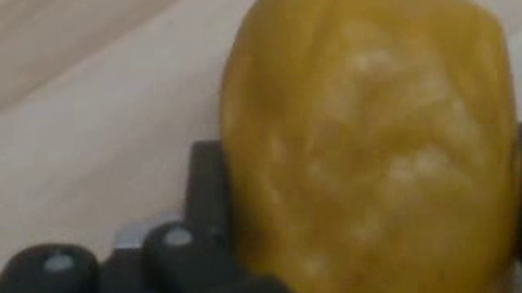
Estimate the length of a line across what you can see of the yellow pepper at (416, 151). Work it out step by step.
Physical size ≈ 4.8 cm
Edge pixels: (227, 151), (519, 151)
Size in pixels = 519 − 227 = 292 px
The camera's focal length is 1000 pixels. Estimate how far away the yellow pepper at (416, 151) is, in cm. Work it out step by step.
Depth = focal length × physical size / size in pixels = 1000 × 4.8 / 292 = 16.4 cm
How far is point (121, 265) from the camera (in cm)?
14.1
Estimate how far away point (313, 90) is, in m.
0.164
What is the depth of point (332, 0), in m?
0.173
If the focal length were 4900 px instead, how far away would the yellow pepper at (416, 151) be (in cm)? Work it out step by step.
Depth = focal length × physical size / size in pixels = 4900 × 4.8 / 292 = 80.5 cm
